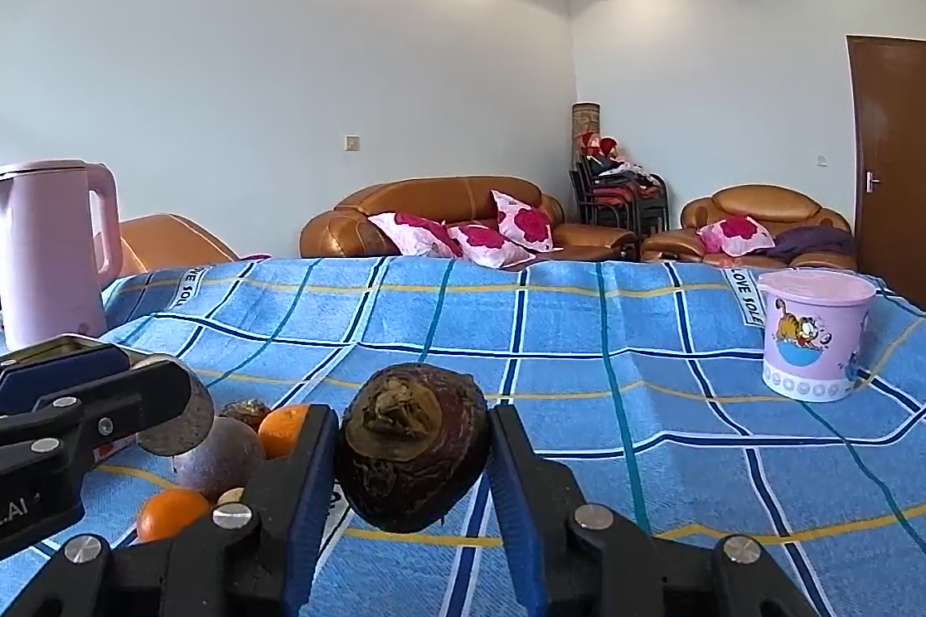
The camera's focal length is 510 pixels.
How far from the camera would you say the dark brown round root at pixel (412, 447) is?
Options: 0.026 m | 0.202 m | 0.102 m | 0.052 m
0.102 m
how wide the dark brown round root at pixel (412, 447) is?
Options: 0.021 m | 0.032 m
0.032 m
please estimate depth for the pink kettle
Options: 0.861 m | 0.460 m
0.460 m
